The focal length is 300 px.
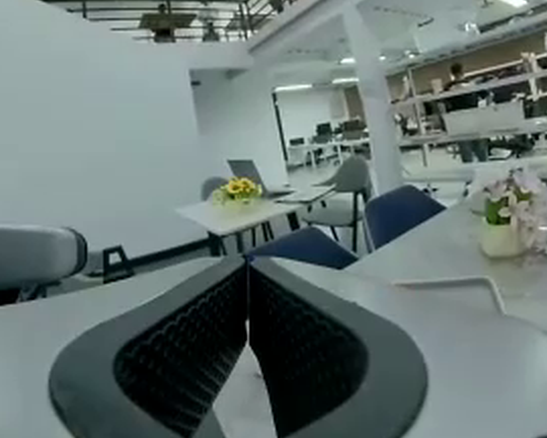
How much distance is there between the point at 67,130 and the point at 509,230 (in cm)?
273.1

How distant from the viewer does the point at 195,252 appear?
133.59 inches

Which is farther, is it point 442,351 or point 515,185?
point 515,185

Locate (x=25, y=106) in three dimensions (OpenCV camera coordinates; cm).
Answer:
(-189.1, -71.3, 179.1)

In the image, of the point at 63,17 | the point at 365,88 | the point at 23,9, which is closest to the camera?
the point at 23,9

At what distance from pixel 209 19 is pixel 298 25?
1.796 metres

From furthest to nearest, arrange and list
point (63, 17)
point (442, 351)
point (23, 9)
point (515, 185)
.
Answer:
1. point (63, 17)
2. point (23, 9)
3. point (515, 185)
4. point (442, 351)

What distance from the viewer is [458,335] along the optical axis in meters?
0.473

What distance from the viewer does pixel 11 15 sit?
154.1 centimetres

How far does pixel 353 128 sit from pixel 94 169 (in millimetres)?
4876

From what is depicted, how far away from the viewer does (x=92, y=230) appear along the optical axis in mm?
2392

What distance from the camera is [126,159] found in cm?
258.6

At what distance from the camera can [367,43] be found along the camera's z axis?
2934mm

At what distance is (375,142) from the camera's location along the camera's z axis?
3.353 m

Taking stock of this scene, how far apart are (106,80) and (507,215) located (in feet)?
9.609

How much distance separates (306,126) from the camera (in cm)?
576.4

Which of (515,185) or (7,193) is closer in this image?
(515,185)

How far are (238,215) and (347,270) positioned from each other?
782 mm

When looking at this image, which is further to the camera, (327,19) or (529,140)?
(529,140)

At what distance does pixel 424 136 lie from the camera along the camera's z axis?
299.7 cm

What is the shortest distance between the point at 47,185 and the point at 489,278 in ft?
8.539

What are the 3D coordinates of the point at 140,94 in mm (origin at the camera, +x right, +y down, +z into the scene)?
(-1305, -1150, 2631)

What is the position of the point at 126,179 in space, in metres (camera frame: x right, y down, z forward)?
(-1.324, -0.299, 2.605)
